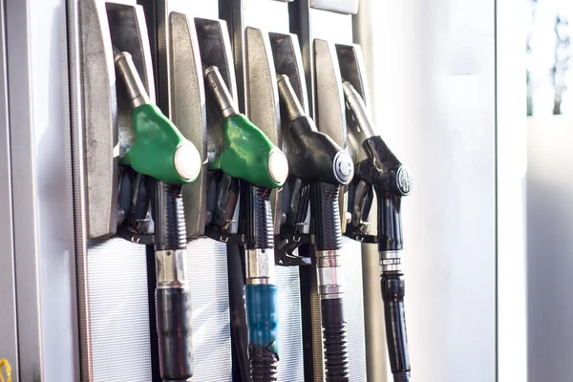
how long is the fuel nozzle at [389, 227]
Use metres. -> It's about 0.48m long.
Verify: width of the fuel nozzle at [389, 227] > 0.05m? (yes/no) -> yes
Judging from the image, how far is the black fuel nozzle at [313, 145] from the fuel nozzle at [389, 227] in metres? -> ~0.20m
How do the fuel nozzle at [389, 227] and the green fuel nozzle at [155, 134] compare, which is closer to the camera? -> The green fuel nozzle is nearer.
